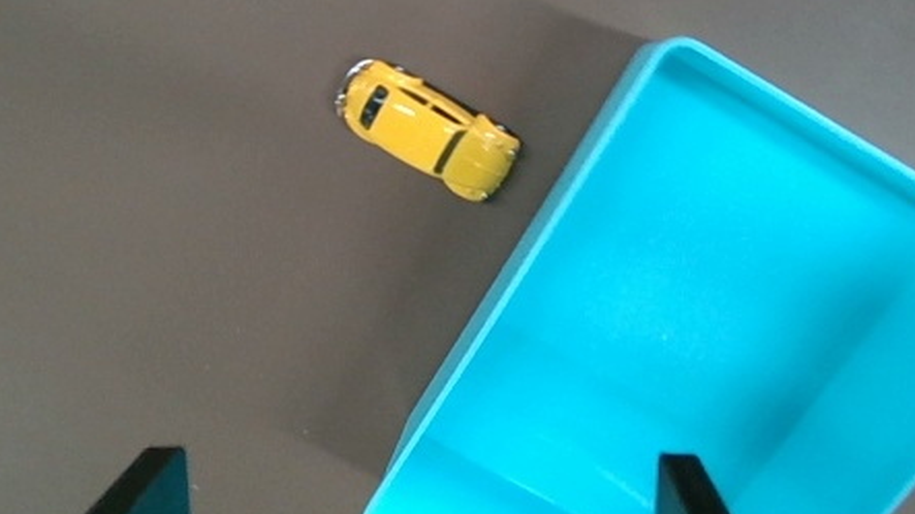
Query: With the gripper held still, toward which side of the image should the yellow beetle car be moved to come in line with it?
Result: right
Query: How far should the turquoise bin at (x=740, y=290) move left/right, up/down and forward/back, in the camera's frame, to reach where the yellow beetle car at (x=387, y=104) is? Report lengths in meters. Count right and up and forward as positive.
Result: (-0.214, +0.111, -0.044)
